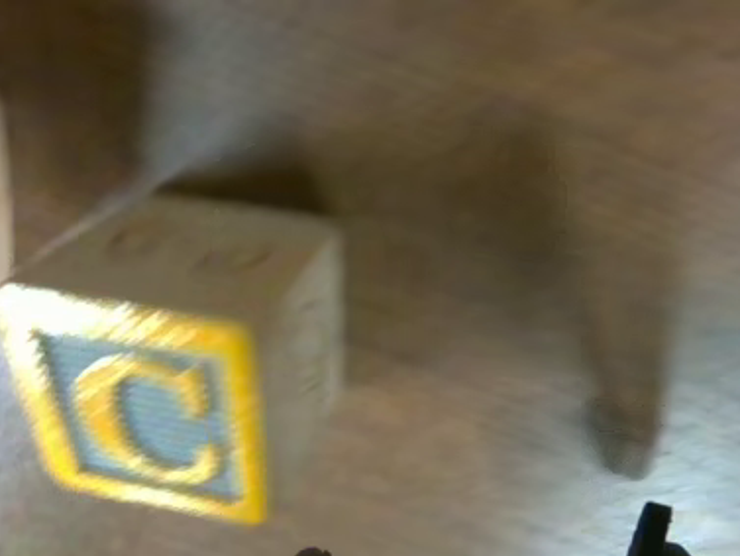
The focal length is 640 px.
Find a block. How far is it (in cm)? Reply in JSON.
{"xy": [169, 325], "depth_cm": 7.1}
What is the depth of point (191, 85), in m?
0.081
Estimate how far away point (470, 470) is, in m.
0.110
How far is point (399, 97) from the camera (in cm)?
7.8
